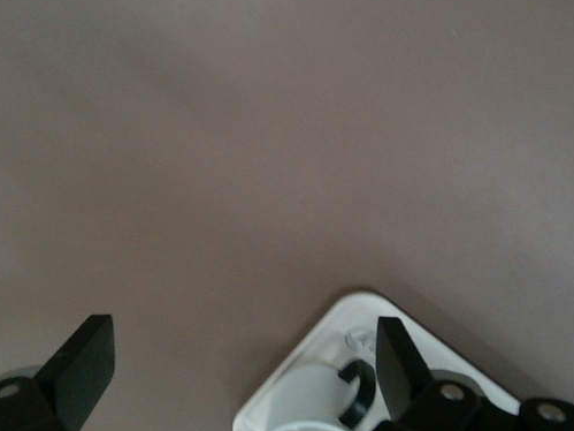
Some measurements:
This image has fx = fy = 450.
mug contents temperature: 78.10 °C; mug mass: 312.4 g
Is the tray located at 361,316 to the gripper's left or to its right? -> Confirmed: right.
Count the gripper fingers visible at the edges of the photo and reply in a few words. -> Two gripper fingers
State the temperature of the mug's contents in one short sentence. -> The mug's contents are at 78.10 °C.
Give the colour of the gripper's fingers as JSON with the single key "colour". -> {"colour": "black"}
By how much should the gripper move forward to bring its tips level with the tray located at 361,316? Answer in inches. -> Estimated 9.5 inches.
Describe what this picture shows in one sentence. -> A white tray with rounded corners, holding a white mug-like object with a dark handle, sits on a plain brownish-grey surface between the black fingers of a gripper.
